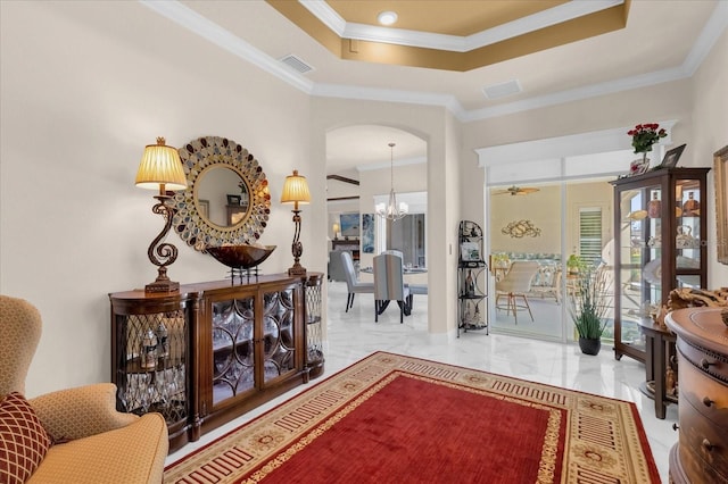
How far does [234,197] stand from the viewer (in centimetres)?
305

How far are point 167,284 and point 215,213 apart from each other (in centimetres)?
84

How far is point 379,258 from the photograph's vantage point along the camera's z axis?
18.2 feet

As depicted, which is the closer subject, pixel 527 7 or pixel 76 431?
pixel 76 431

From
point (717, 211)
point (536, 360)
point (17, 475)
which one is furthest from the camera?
point (536, 360)

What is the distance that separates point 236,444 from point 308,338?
1209 millimetres

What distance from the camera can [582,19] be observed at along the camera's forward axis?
297cm

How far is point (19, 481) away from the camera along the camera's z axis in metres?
1.13

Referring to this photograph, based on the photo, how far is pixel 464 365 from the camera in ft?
11.8

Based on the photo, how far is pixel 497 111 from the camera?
14.9 ft

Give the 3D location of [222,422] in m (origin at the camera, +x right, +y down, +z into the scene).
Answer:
(-0.95, 1.22, 2.42)

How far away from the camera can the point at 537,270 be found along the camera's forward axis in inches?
181

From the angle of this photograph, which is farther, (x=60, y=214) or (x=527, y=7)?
(x=527, y=7)

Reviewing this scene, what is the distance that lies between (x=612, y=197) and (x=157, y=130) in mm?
4560

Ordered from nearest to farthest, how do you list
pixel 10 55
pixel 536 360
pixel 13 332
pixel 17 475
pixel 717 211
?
pixel 17 475 → pixel 13 332 → pixel 10 55 → pixel 717 211 → pixel 536 360

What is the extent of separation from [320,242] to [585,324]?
3.01 meters

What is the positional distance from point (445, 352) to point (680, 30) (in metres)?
3.53

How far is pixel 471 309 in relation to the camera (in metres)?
4.89

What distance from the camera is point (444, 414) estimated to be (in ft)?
8.36

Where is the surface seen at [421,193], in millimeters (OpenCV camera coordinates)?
(1290, -1086, 8062)

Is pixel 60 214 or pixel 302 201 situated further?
pixel 302 201

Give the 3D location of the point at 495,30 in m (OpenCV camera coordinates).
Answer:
(1.22, -1.97, 3.33)

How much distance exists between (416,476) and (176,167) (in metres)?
2.22
